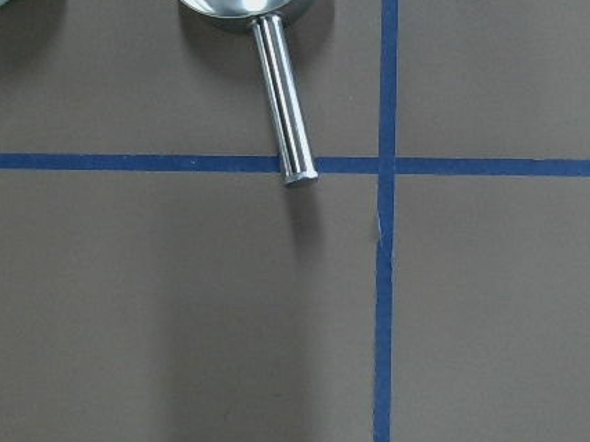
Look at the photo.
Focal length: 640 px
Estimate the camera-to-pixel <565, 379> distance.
Maybe 369 mm.
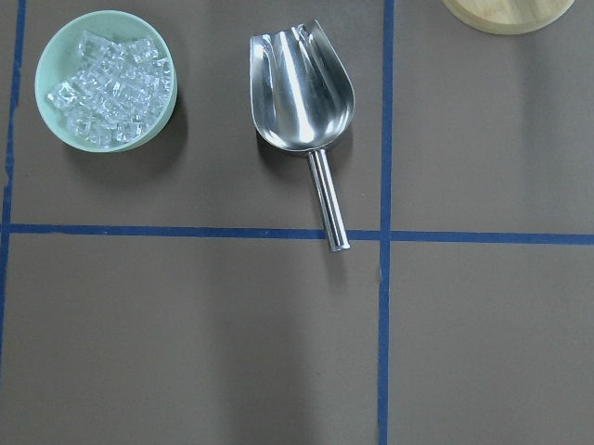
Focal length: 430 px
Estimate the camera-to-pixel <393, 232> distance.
Maybe 428 mm.
